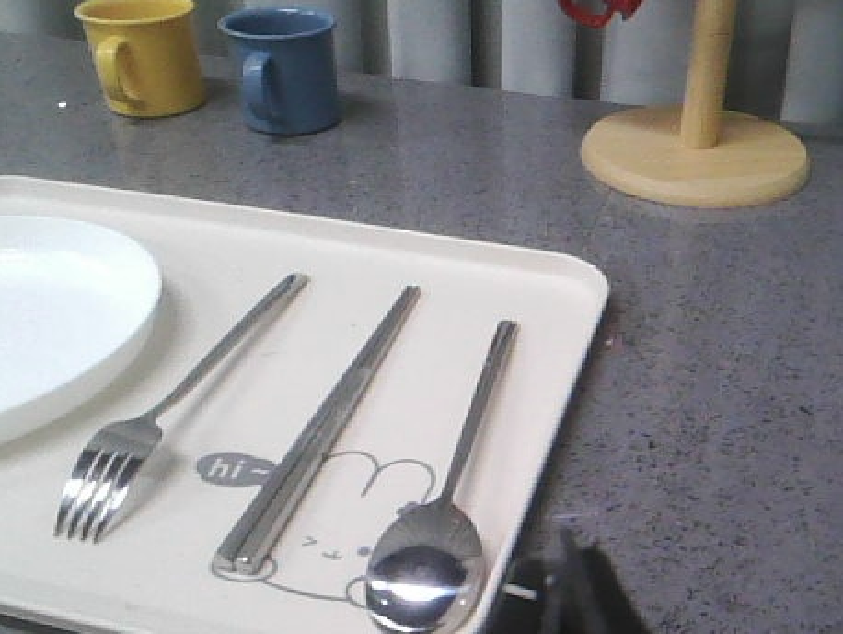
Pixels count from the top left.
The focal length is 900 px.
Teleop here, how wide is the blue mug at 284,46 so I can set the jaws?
2.4in.
